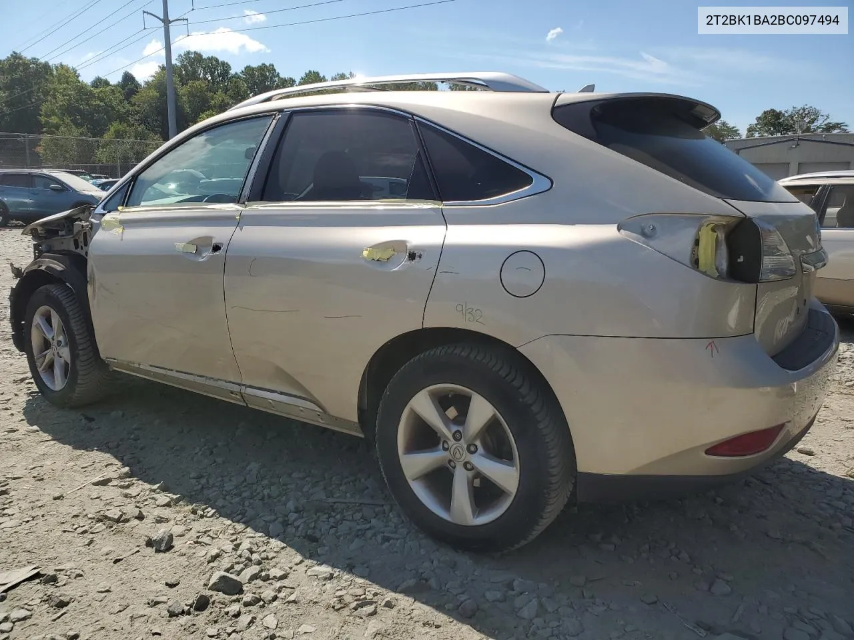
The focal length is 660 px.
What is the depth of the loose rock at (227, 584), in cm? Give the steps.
Endpoints: (209, 579), (243, 587)
Physical size ≈ 12.5 cm
Size in pixels = √((243 - 209)² + (587 - 579)²) = 35 px
Distance from the camera = focal length · physical size / size in pixels = 660 · 12.5 / 35 = 235.7 cm
